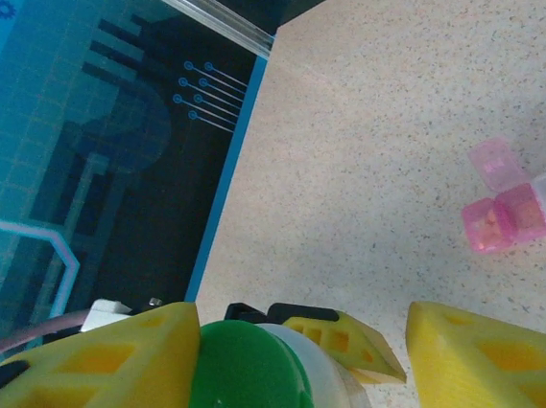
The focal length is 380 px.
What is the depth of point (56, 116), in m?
0.627
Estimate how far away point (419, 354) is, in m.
0.085
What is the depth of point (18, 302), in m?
0.598
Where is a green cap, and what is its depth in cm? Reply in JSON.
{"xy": [243, 370], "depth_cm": 8.5}
